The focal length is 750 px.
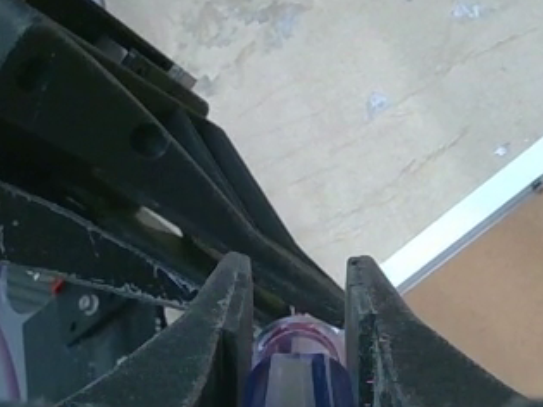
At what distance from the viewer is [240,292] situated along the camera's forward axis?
0.118m

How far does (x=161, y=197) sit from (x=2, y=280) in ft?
1.516

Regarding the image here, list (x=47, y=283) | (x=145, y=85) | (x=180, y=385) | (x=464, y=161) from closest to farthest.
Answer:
(x=180, y=385)
(x=145, y=85)
(x=464, y=161)
(x=47, y=283)

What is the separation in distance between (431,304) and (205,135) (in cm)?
15.1

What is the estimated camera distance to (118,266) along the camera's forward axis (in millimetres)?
186

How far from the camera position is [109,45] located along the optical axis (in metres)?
0.202

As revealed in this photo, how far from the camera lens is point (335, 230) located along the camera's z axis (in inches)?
15.63

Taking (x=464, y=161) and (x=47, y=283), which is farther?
(x=47, y=283)

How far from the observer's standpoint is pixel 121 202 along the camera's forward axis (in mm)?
185

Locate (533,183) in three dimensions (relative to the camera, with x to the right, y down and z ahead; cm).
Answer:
(11.4, -0.9, 31.9)

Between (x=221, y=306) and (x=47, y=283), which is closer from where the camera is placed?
(x=221, y=306)

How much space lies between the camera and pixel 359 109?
1.361 feet

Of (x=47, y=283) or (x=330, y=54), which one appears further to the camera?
(x=47, y=283)

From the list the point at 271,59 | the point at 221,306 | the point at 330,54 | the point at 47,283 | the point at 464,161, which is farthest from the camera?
the point at 47,283

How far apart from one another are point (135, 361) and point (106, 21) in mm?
134

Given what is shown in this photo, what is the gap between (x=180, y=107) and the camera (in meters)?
0.218

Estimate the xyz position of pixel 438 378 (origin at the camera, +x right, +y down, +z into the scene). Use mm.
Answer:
(19, 20, 85)

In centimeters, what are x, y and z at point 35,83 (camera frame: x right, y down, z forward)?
(-4.9, -2.5, 15.8)

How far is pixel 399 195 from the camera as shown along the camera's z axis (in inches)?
14.85

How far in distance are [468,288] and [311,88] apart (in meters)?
0.174

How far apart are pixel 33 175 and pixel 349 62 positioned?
287 millimetres

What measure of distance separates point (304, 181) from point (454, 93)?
0.099 m

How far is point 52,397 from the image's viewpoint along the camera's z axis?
503 millimetres
